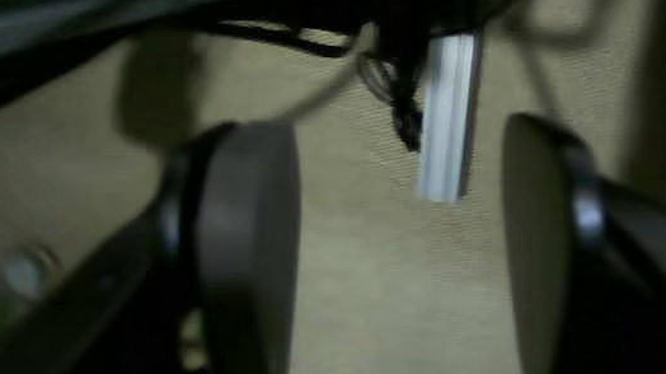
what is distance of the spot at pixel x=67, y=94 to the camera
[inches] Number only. 9.7
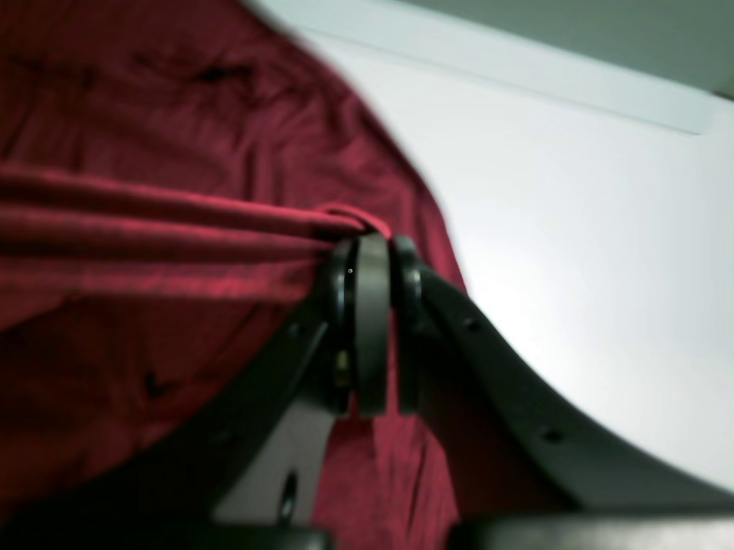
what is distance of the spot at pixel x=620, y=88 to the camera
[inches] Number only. 15.9
